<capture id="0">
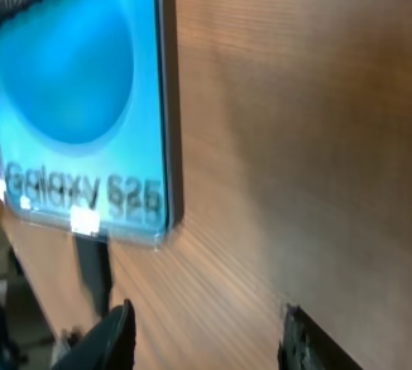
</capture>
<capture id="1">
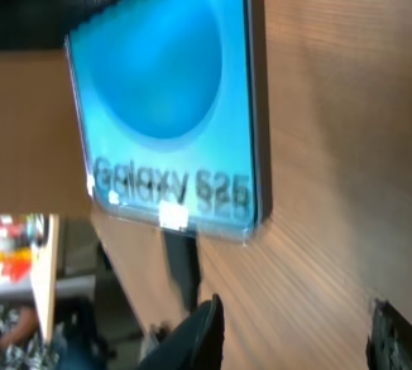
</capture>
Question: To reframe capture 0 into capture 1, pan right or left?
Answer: left

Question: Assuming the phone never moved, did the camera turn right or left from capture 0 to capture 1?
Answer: left

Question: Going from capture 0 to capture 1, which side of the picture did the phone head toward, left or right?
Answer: right

